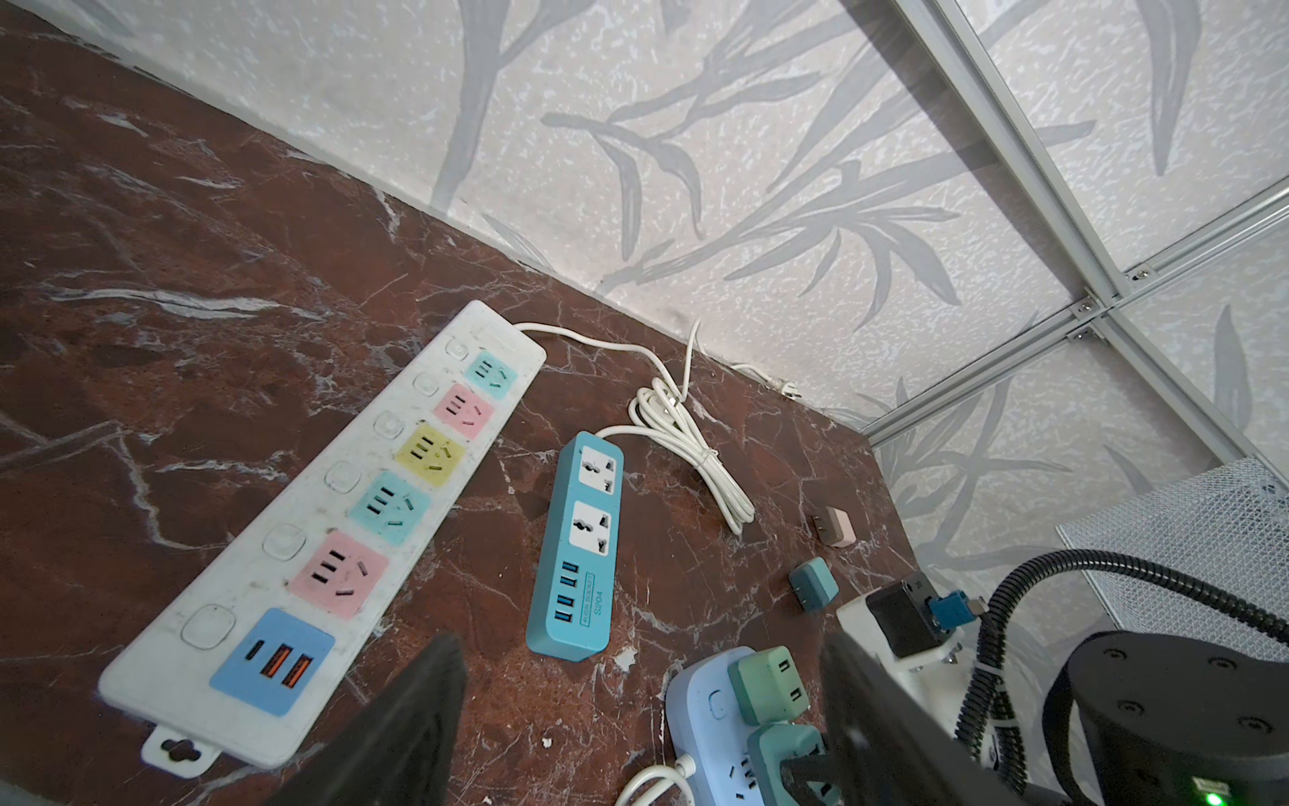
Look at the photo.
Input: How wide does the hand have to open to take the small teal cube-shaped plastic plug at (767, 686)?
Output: 5.1 cm.
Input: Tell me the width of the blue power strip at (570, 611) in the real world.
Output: 5.6 cm.
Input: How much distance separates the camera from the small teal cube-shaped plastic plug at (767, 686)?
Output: 32.7 cm.
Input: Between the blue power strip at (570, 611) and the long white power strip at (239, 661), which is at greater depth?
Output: The blue power strip.
